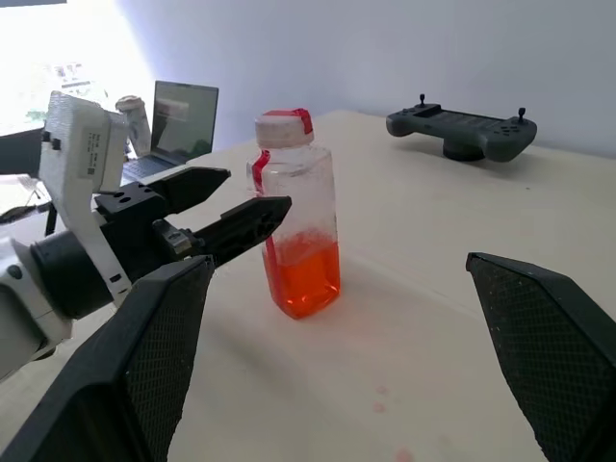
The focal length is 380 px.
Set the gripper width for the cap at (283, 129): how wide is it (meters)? About 0.039 m across.
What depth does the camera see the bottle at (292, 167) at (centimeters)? About 26.6 cm from the camera.
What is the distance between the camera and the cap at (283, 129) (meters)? Depth: 0.264 m.
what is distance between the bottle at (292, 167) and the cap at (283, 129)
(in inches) Around 1.1 in, point to point.
